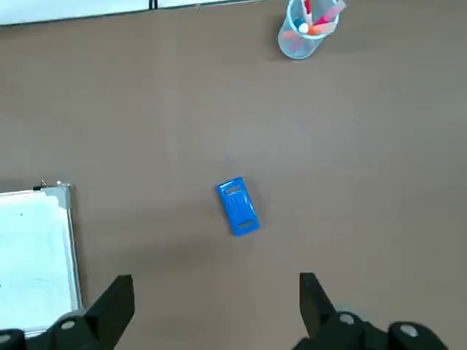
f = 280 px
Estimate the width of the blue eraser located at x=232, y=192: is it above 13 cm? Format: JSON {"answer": false}
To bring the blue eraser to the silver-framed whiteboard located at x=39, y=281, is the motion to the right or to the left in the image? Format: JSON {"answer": "left"}
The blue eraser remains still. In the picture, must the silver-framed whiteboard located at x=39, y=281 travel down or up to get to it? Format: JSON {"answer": "up"}
